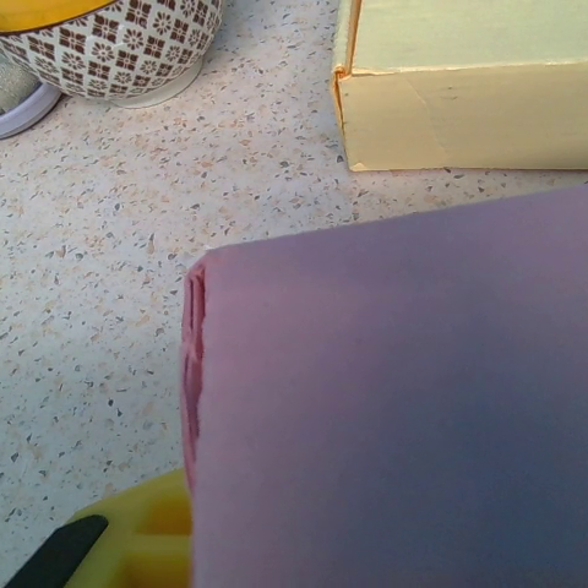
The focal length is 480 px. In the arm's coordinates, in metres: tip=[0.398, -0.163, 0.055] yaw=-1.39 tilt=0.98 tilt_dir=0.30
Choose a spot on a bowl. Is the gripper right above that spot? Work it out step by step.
Bowl: at (130, 54)
Spot straight below the gripper: (316, 494)
Offset right in the picture ≈ -0.059 m
Offset up in the picture ≈ 0.148 m
Picture right, in the arm's axes = (cos(yaw), sin(yaw)) = (cos(-1.39), sin(-1.39)) = (0.180, -0.984)
Picture up, in the arm's axes = (-sin(yaw), cos(yaw)) = (0.984, 0.180)
Move = offset right × picture right + offset up × picture up = -0.059 × (0.180, -0.984) + 0.148 × (0.984, 0.180) = (0.135, 0.085) m
Goal = tip + move = (0.398, -0.163) + (0.135, 0.085) = (0.533, -0.078) m
Length of the move = √(0.135² + 0.085²) = 0.160 m
Lined up (within 0.02 m)? 0.160 ≥ 0.02, so no
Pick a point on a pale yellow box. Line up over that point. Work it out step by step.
Pale yellow box: at (526, 85)
Spot straight below the gripper: (316, 494)
Offset right in the picture ≈ 0.070 m
Offset up in the picture ≈ 0.105 m
Picture right, in the arm's axes = (cos(yaw), sin(yaw)) = (cos(-1.39), sin(-1.39)) = (0.180, -0.984)
Picture up, in the arm's axes = (-sin(yaw), cos(yaw)) = (0.984, 0.180)
Move = offset right × picture right + offset up × picture up = 0.070 × (0.180, -0.984) + 0.105 × (0.984, 0.180) = (0.116, -0.050) m
Goal = tip + move = (0.398, -0.163) + (0.116, -0.050) = (0.514, -0.213) m
Length of the move = √(0.116² + (-0.050)²) = 0.126 m
Lined up before moving (within 0.02 m)? 0.126 ≥ 0.02, so no
